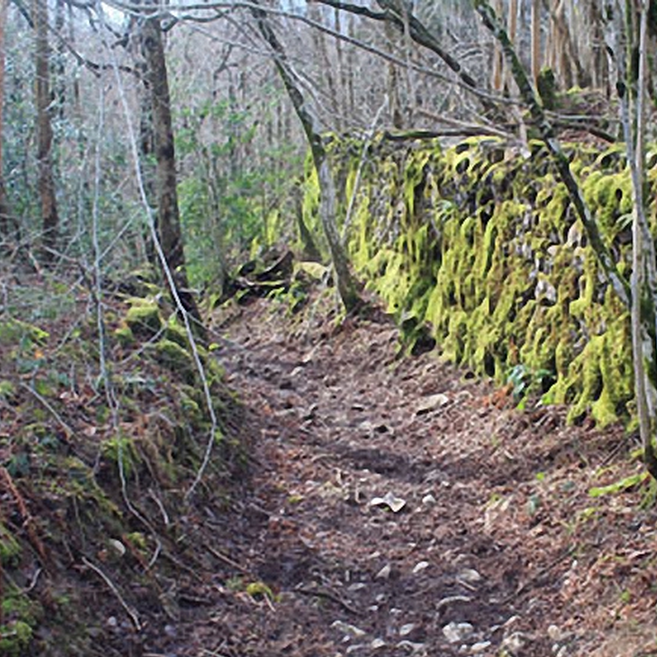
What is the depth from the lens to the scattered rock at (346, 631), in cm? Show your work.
Edges: (331, 624), (363, 637)
Actual size parallel to the image plane ≈ 17.4 cm
Size in pixels = √((363 − 331)² + (637 − 624)²) = 35 px
Focal length ≈ 870 px
Depth = focal length × actual size ÷ size in pixels = 870 × 17.4 ÷ 35 = 432.5 cm
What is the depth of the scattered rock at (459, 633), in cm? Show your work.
Edges: (442, 631), (473, 631)
Actual size parallel to the image plane ≈ 15.5 cm
Size in pixels = 473 − 442 = 31 px
Depth = focal length × actual size ÷ size in pixels = 870 × 15.5 ÷ 31 = 435.0 cm
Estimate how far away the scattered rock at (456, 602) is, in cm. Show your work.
Edges: (435, 606), (472, 597)
Actual size parallel to the image plane ≈ 20.4 cm
Size in pixels = √((472 − 435)² + (606 − 597)²) = 38 px
Depth = focal length × actual size ÷ size in pixels = 870 × 20.4 ÷ 38 = 467.1 cm
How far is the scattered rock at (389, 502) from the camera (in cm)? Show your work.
Edges: (372, 498), (405, 506)
Actual size parallel to the image plane ≈ 23.8 cm
Size in pixels = √((405 − 372)² + (506 − 498)²) = 34 px
Depth = focal length × actual size ÷ size in pixels = 870 × 23.8 ÷ 34 = 609.0 cm
